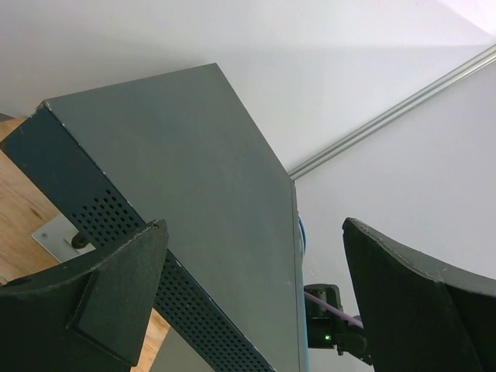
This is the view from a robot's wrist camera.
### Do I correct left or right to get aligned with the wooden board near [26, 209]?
left

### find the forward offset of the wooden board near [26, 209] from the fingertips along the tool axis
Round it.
approximately 17 cm

